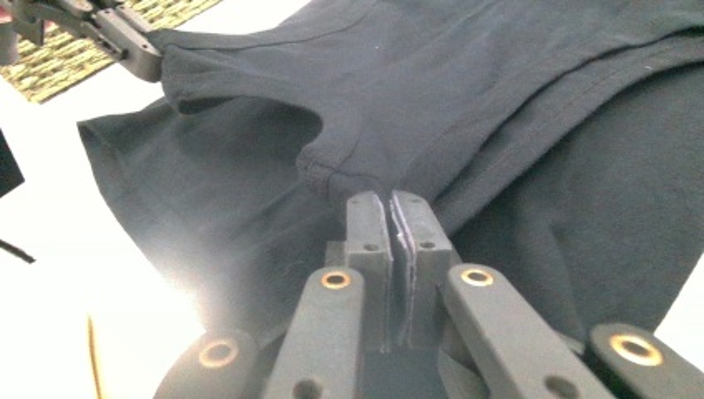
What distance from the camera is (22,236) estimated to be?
9.53 inches

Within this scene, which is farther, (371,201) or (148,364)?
(148,364)

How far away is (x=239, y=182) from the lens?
0.208 m

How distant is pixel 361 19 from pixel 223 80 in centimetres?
12.8

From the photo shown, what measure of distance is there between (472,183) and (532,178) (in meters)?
0.032

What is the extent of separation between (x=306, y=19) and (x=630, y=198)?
0.825 ft

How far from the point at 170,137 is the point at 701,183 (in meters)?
0.300

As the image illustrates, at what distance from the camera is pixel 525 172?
175 mm

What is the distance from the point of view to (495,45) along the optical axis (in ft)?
0.752

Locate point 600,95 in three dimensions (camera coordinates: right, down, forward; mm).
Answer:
(131, -54, 188)

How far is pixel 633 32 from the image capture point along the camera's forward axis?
0.212 metres

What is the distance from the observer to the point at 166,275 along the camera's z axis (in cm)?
18.7

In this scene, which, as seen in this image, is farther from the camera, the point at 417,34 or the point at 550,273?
the point at 417,34

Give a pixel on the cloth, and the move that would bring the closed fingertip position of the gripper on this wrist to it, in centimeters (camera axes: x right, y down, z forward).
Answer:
[500,125], offset (6.8, -4.4, 7.2)

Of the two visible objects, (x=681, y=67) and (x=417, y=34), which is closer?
(x=681, y=67)

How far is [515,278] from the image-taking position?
141mm

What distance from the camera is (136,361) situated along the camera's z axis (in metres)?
0.167

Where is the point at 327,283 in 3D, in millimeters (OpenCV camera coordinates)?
(-5, 16, 70)
